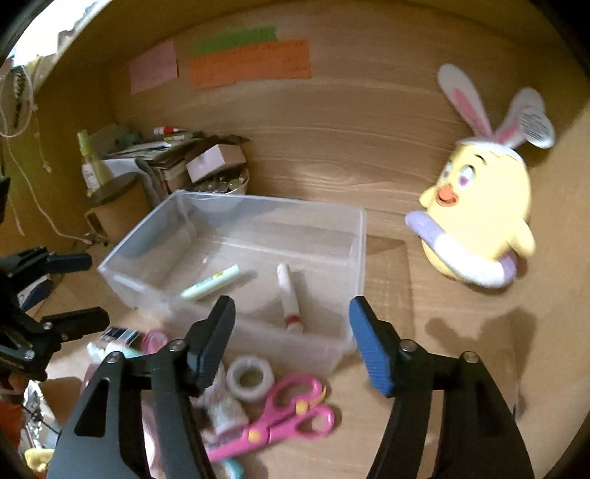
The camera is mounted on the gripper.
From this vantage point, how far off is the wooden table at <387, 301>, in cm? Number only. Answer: 23.6
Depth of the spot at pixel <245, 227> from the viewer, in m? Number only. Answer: 0.302
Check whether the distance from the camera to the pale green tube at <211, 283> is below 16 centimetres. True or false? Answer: False
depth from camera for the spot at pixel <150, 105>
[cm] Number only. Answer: 34.0
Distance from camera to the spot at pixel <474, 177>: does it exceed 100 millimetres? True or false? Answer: True
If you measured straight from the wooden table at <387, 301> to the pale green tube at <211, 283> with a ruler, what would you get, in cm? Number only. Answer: 20.0
